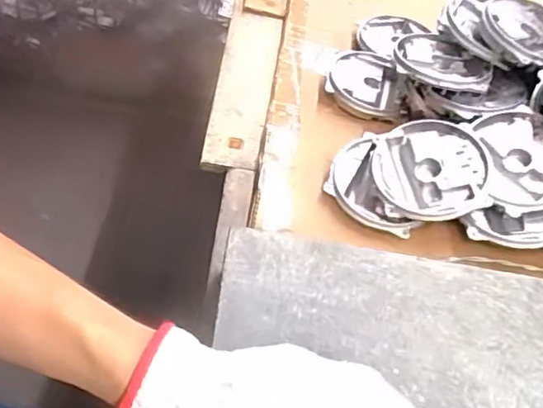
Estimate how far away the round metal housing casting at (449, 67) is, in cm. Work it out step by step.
Endpoints: (395, 46), (491, 82)
True span ≈ 11.5 cm
Span in the image = sqrt((491 - 395)^2 + (82 - 46)^2) = 103 px
Focal length ≈ 560 px
Distance from the camera = focal length * true span / span in the image = 560 * 11.5 / 103 = 62.5 cm
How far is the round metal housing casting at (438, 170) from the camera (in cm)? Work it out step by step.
Endpoints: (370, 168), (489, 169)
True span ≈ 11.8 cm
Span in the image = sqrt((489 - 370)^2 + (169 - 168)^2) = 119 px
Distance from the camera = focal length * true span / span in the image = 560 * 11.8 / 119 = 55.5 cm
